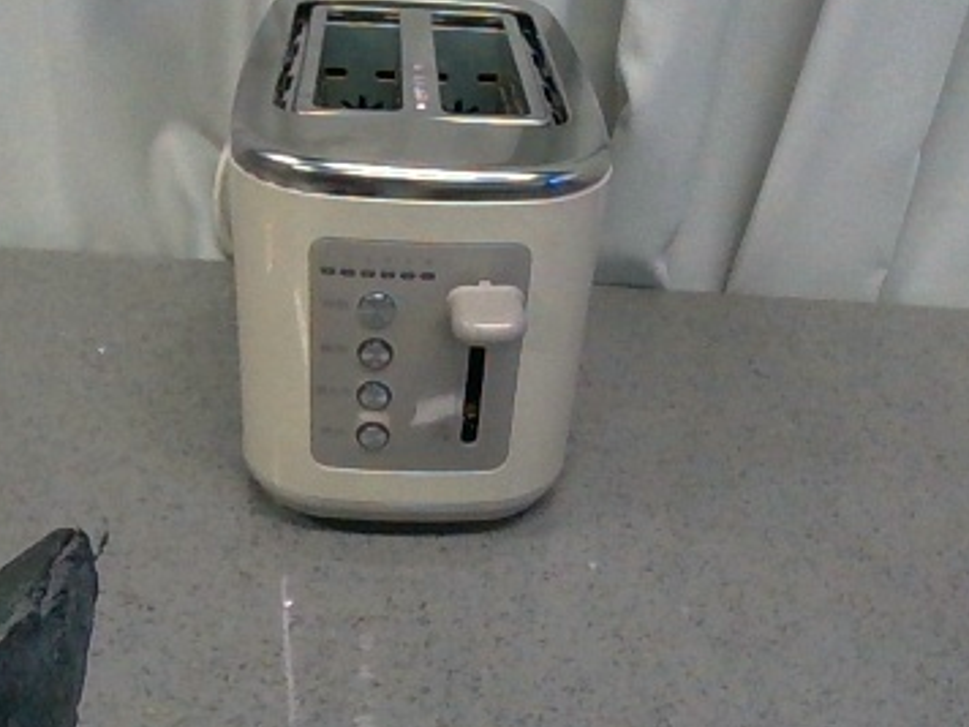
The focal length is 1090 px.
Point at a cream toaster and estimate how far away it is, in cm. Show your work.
Location: (355, 211)
Endpoints: (235, 253), (594, 253)
Span in pixels = 594 - 235 = 359 px
Actual span ≈ 14.2 cm
Depth = focal length * actual span / span in pixels = 1090 * 14.2 / 359 = 43.1 cm
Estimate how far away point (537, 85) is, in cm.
47.4
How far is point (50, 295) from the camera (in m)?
0.665
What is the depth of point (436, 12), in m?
0.557
